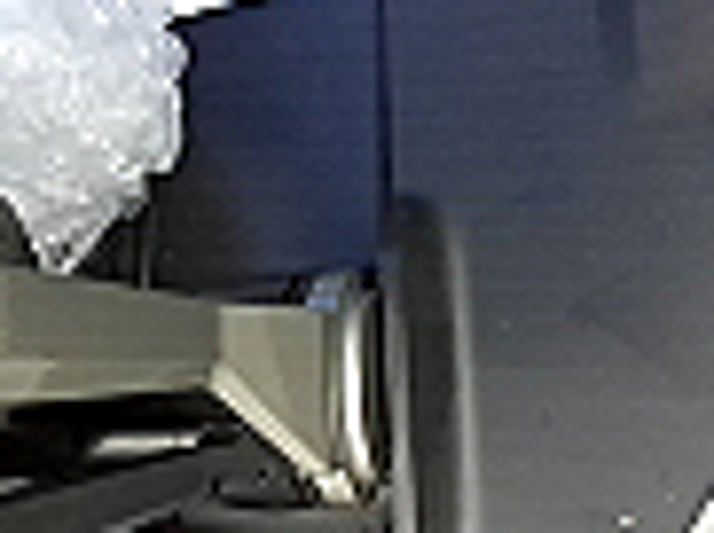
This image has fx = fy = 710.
the surface at (380, 364) to the surface at (600, 66) dist: 20.6 cm
the surface at (176, 497) depth estimate: 22.9 cm
the surface at (513, 482) distance from the surface at (176, 497): 20.5 cm
the surface at (623, 521) distance from viewpoint: 35.5 cm
